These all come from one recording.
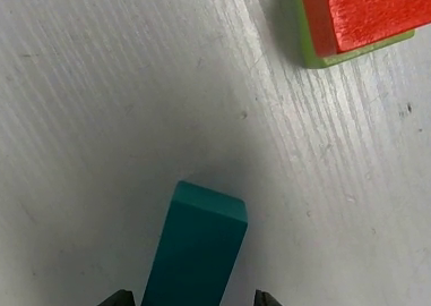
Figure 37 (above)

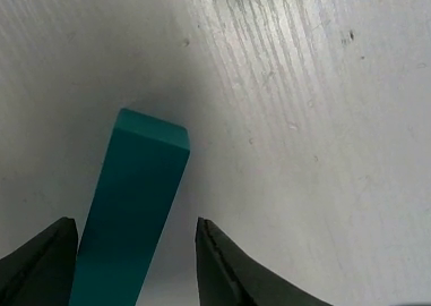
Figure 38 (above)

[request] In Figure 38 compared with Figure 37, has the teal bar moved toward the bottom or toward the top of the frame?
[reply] toward the top
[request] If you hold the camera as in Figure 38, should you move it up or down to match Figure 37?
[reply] up
